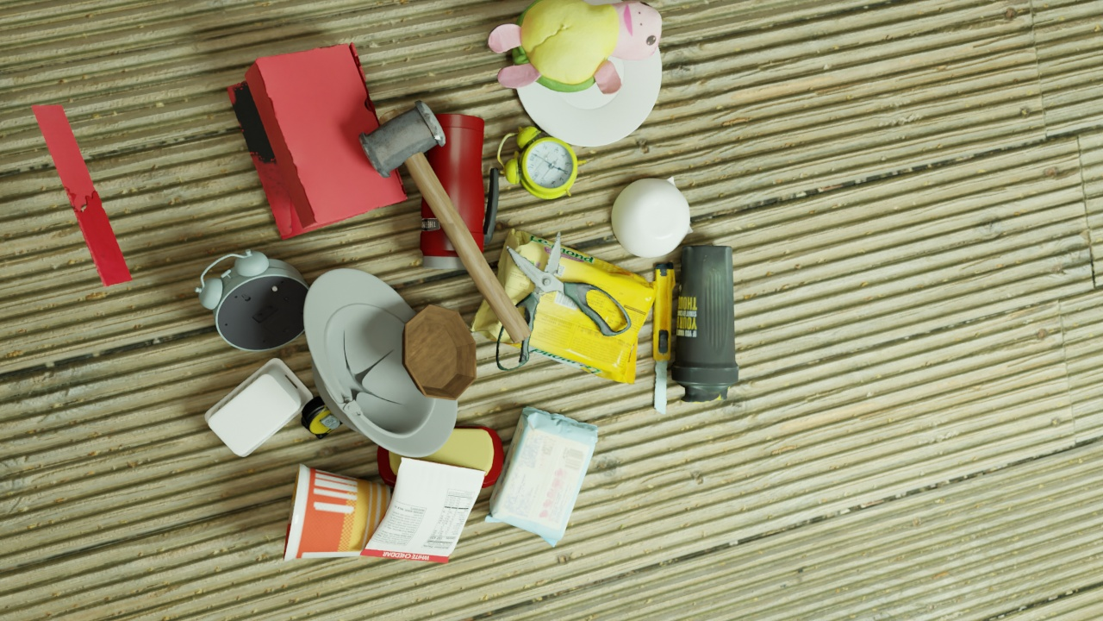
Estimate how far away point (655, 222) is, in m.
1.092
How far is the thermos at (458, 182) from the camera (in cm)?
105.9
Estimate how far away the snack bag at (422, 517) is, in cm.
103.8
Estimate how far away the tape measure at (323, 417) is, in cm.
106.9
